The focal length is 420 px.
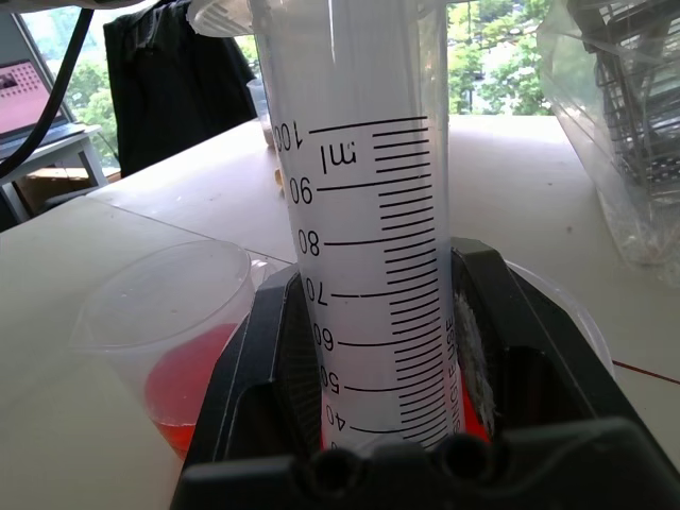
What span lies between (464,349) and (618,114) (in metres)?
0.259

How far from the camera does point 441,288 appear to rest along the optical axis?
85 millimetres

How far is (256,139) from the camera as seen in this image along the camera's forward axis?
70.1cm

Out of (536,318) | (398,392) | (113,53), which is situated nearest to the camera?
(536,318)

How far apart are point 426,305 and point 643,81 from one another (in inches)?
10.33

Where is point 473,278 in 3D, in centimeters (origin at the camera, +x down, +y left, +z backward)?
(0.4, -2.4, -7.4)

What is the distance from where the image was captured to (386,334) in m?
0.082

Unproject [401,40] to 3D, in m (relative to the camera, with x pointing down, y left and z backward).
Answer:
(-0.037, -0.011, -0.072)

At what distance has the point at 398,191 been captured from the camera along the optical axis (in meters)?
0.075

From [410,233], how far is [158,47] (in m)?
0.992

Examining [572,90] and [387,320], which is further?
[572,90]

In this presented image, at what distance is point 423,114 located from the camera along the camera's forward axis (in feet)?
0.246

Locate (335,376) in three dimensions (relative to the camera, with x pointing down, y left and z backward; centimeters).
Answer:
(2.6, 0.0, -8.9)

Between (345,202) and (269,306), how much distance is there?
0.079 ft

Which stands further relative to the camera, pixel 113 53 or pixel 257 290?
pixel 113 53

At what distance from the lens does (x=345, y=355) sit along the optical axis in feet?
0.281

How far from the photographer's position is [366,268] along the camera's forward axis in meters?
0.078

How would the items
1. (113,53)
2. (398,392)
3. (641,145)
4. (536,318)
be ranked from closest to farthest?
(536,318)
(398,392)
(641,145)
(113,53)

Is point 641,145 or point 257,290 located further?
point 641,145

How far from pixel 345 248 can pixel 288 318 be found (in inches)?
0.65

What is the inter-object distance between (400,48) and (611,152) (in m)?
0.270

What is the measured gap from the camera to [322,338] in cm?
8.8

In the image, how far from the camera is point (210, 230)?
0.433m
